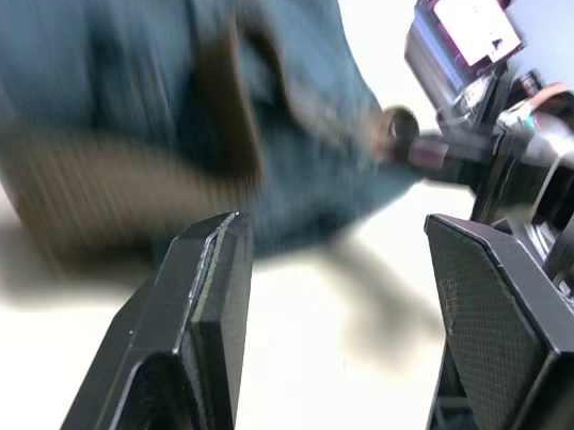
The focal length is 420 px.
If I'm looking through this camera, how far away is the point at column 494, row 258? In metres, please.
Approximately 0.07 m.
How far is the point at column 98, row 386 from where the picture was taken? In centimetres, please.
Approximately 5 cm.
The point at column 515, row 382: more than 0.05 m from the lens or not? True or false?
True.
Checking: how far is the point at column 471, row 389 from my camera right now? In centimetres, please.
Approximately 7 cm.
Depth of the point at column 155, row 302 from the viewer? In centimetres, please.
Approximately 6 cm.
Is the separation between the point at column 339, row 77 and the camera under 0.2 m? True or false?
False.
